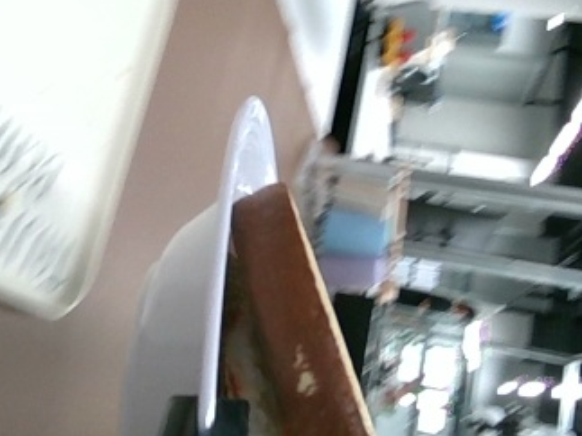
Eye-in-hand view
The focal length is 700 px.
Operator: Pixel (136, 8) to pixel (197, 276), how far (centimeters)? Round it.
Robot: 34
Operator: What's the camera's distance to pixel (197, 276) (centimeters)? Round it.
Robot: 18
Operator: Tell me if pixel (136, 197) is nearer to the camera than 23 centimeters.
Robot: No
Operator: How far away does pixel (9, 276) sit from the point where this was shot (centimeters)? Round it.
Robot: 37
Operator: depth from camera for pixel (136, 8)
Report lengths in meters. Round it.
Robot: 0.47
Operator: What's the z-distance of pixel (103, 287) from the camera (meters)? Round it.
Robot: 0.50
